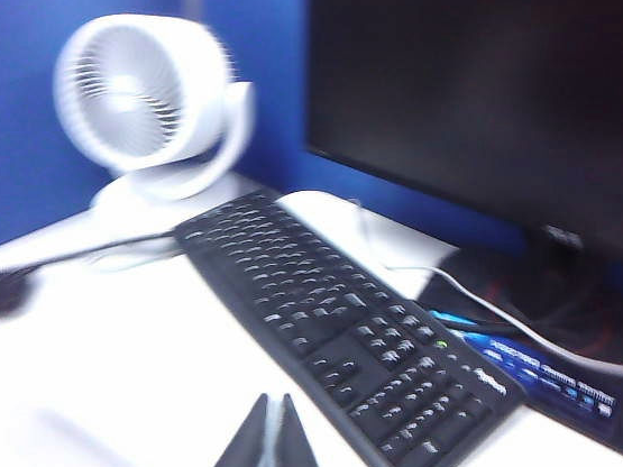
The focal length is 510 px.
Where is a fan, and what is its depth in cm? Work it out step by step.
Location: (149, 99)
Opposite edges: (122, 14), (190, 195)
Size in pixels = √((190 - 122)² + (195 - 14)²) = 193 px
True size ≈ 26.1 cm
Depth = focal length · true size / size in pixels = 510 · 26.1 / 193 = 69.0 cm
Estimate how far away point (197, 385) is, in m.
0.47
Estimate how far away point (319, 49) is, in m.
0.55
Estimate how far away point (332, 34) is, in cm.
52.8
